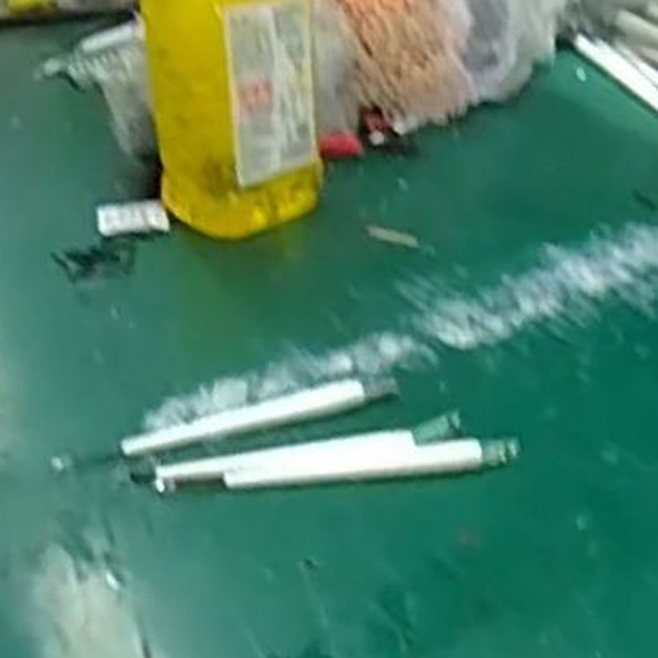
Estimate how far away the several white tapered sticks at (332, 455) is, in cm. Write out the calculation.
Opposite edges: (149, 476), (518, 440)
True size ~ 16.7 cm
Size in pixels = sqrt((518 - 149)**2 + (476 - 440)**2) = 371 px
Focal length ~ 1150 px
Distance = focal length * true size / size in pixels = 1150 * 16.7 / 371 = 51.8 cm
